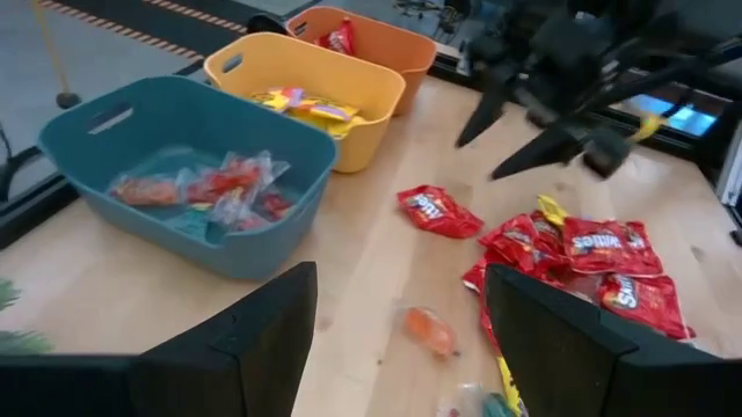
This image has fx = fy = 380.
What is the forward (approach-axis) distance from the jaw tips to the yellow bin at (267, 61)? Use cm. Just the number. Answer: 41.7
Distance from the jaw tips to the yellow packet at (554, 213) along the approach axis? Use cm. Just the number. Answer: 28.0
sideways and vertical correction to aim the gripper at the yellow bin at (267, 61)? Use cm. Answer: left 14.8 / up 7.3
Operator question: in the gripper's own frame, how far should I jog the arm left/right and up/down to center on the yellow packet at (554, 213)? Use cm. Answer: right 18.2 / down 8.3
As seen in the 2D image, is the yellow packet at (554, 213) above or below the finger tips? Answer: above
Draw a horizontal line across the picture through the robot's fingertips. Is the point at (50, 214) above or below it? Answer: above
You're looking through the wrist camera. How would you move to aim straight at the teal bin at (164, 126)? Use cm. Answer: left 22.1 / up 0.8
